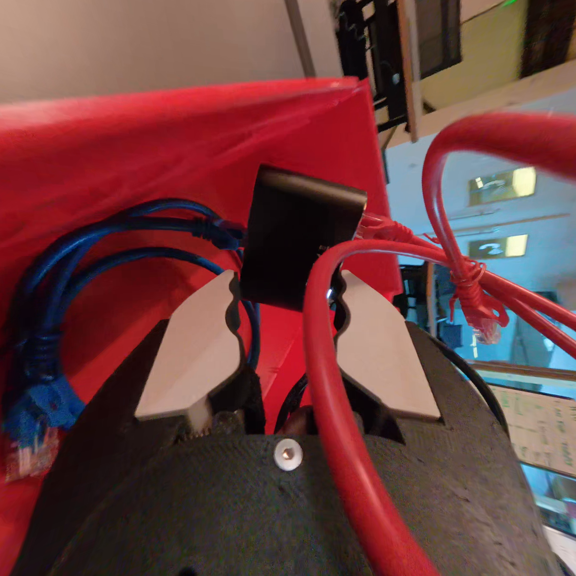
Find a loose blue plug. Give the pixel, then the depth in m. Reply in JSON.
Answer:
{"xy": [31, 436], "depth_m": 0.079}

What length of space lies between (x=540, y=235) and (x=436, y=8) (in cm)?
399.5

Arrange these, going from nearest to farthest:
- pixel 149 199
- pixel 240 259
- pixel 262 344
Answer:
1. pixel 149 199
2. pixel 240 259
3. pixel 262 344

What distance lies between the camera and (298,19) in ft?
1.03

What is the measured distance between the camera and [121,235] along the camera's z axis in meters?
0.13

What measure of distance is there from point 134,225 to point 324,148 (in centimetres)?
18.8

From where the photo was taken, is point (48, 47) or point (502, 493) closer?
point (502, 493)

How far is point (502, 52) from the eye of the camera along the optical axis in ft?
13.68

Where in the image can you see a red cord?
[383, 230]

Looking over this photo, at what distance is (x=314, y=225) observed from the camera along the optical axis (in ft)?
0.38

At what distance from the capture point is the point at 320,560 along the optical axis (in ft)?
0.12

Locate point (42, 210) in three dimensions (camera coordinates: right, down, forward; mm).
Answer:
(-63, -20, 62)

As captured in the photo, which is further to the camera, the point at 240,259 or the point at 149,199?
the point at 240,259

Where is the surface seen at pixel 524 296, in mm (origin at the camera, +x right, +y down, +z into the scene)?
(106, 4, 108)

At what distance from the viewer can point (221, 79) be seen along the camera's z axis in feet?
0.65

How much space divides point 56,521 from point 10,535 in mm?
68

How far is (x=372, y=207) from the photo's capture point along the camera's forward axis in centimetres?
24.4

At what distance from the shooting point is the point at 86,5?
12.2 cm

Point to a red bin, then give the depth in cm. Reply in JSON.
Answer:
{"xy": [156, 140], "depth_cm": 6.0}

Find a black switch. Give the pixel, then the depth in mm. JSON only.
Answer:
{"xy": [296, 230], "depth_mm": 117}

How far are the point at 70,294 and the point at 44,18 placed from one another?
12.6 cm
